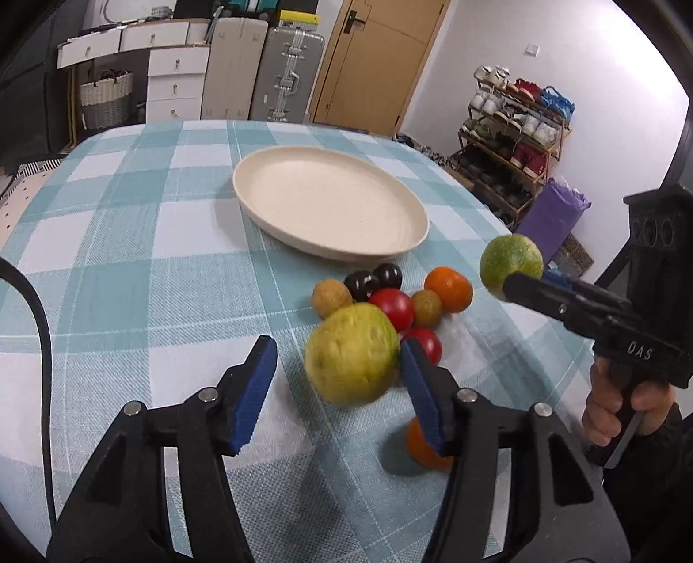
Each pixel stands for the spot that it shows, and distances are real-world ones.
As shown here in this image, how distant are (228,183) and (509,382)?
332mm

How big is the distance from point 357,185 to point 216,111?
4.939 ft

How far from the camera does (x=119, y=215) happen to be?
18.2cm

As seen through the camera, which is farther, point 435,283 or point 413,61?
point 413,61

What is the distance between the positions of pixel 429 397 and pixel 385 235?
208mm

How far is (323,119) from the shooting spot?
203.0 centimetres

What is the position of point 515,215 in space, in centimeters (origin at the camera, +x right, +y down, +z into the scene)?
(106.3, -40.0, 143.0)

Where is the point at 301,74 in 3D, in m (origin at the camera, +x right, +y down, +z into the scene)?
(-0.259, -1.214, 1.236)

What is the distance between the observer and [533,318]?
0.844 ft

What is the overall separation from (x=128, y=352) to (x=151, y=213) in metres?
0.141

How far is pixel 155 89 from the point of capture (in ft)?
3.188

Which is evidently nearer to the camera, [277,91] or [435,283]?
[435,283]

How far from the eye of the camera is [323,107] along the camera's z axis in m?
1.942

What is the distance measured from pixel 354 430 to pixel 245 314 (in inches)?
3.89

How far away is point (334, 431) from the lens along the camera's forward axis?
0.439 ft

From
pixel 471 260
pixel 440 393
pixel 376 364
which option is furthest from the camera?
pixel 471 260

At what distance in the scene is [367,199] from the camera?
12.07 inches

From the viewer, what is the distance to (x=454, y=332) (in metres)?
0.200

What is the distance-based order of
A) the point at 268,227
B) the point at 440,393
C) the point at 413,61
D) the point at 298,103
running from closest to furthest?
1. the point at 440,393
2. the point at 268,227
3. the point at 298,103
4. the point at 413,61

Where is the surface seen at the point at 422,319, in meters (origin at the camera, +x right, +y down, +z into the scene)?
(0.055, 0.027, 0.190)

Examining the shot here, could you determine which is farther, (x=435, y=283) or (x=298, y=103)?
(x=298, y=103)

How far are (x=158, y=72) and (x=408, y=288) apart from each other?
173.3cm

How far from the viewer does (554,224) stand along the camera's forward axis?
119.2 cm
